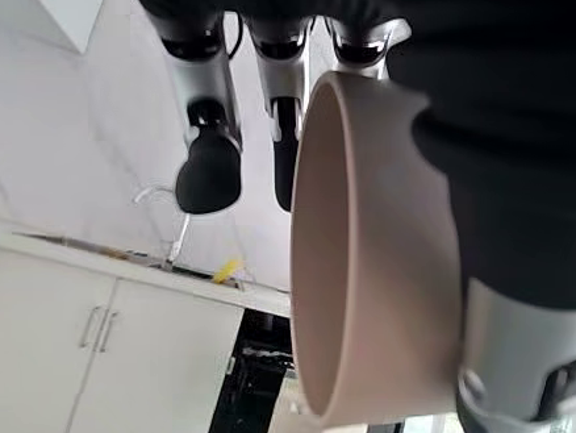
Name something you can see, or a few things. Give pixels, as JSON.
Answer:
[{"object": "cup", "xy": [374, 283]}]

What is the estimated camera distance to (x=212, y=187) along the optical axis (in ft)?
0.406

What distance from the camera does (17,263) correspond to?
1307 millimetres

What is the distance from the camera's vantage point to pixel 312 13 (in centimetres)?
9.0

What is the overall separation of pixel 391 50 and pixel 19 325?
1.506 meters

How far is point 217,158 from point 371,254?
6.4 cm

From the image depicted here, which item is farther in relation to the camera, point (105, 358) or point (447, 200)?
point (105, 358)

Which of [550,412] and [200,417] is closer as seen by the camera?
[550,412]

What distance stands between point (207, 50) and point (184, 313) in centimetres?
132.3

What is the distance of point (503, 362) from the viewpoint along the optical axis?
0.220 ft

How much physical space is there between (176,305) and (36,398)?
1.488ft

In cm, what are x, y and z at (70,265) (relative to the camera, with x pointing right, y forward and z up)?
(-64.4, 132.4, -14.7)

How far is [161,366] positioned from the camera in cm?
133.6

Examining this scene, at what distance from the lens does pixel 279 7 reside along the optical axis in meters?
0.087

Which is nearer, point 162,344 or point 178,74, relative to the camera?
point 178,74

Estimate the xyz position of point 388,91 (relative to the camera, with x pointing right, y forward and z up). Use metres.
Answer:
(0.023, 0.093, 0.029)

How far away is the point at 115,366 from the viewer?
1.321 metres

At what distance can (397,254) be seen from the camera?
79 millimetres
